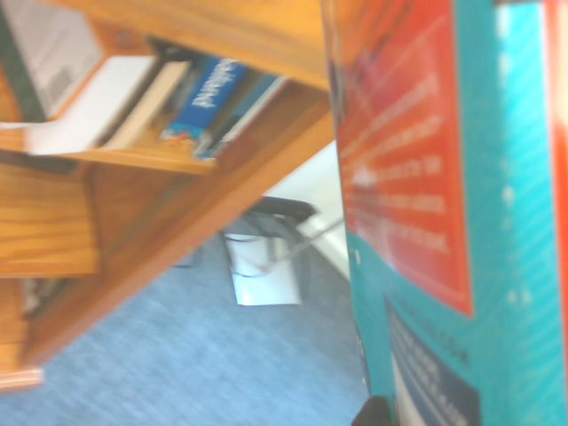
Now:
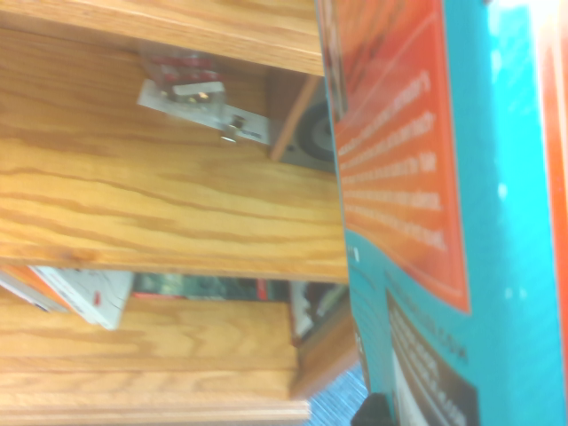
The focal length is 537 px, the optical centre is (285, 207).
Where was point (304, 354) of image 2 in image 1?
[36, 326]
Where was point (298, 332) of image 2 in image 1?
[28, 308]
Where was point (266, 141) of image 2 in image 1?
out of view
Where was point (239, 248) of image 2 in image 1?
out of view
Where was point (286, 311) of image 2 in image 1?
[14, 288]
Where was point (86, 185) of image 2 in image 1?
out of view
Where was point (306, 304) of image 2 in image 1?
[34, 283]
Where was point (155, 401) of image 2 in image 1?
out of view
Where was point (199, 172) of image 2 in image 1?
out of view
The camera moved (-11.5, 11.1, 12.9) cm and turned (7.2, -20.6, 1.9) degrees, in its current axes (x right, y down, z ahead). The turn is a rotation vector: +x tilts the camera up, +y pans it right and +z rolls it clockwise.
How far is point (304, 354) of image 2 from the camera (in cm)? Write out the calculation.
In image 1: (36, 326)
Lens distortion: small
With the camera's turn undone = (36, 326) rotated by (-7.2, 20.6, -1.9) degrees = (245, 390)
Parallax in x = 245 - 304 = -59 px
Pixels from centre = 245 - 285 = -40 px
Depth = (focal length * move right - pixels from centre * move ahead) / parallax = (537 * (-11.5) - (-40) * 12.9) / (-59) = (-6175.5 - (-516)) / (-59) = -5659.5 / (-59) = 95.9 cm
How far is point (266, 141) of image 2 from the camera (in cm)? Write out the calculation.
In image 1: out of view, so can't triangulate
Depth ~ 76.7 cm
